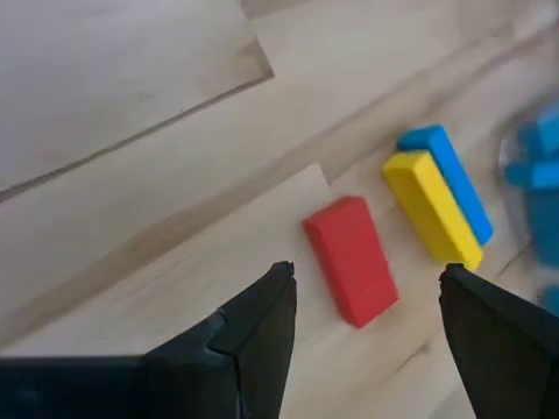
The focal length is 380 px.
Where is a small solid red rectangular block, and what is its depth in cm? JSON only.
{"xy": [340, 228], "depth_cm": 18.1}
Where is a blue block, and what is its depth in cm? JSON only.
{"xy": [423, 139], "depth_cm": 19.6}
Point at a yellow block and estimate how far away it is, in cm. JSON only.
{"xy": [410, 170], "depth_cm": 19.1}
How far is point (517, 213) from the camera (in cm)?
27.5
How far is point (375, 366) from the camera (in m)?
0.214
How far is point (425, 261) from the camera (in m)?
0.229
